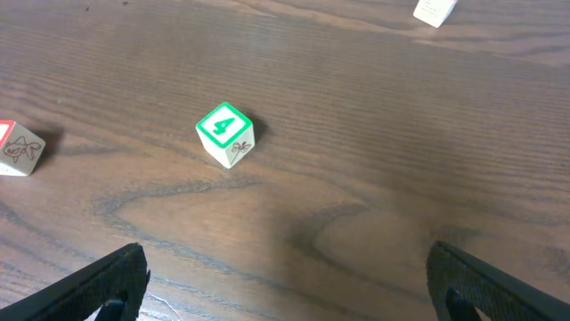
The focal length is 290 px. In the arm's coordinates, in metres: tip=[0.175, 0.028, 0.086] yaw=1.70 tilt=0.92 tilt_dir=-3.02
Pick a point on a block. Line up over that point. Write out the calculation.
Block: at (224, 128)
Going straight down, the gripper lands at: (280, 288)
Offset right in the image ≈ -0.040 m
Offset up in the image ≈ 0.098 m
Image right, in the arm's axes = (cos(yaw), sin(yaw)) = (cos(1.70), sin(1.70)) = (-0.129, 0.992)
Image up, in the arm's axes = (-sin(yaw), cos(yaw)) = (-0.992, -0.129)
Move = offset right * image right + offset up * image up = -0.040 * (-0.129, 0.992) + 0.098 * (-0.992, -0.129) = (-0.092, -0.052) m
Goal = tip + move = (0.175, 0.028) + (-0.092, -0.052) = (0.083, -0.024) m
Distance to move = sqrt((-0.092)^2 + (-0.052)^2) = 0.106 m
Lined up before moving (within 0.02 m)? 0.106 >= 0.02, so no
